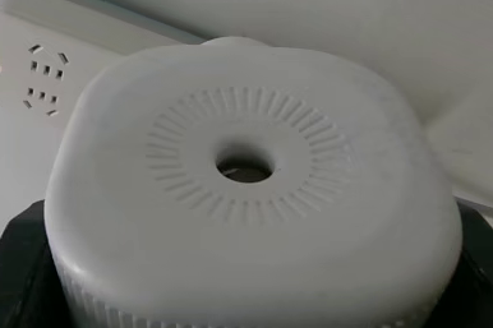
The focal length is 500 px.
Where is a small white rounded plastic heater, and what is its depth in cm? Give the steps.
Location: (253, 217)
Opposite edges: (49, 239), (460, 239)
Size in pixels = 460 − 49 = 411 px
Physical size ≈ 5.3 cm
Depth = focal length × physical size ÷ size in pixels = 500 × 5.3 ÷ 411 = 6.4 cm
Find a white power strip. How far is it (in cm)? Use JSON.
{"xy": [51, 36], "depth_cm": 21.9}
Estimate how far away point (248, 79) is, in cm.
8.2
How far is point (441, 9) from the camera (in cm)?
20.3
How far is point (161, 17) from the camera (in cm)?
23.7
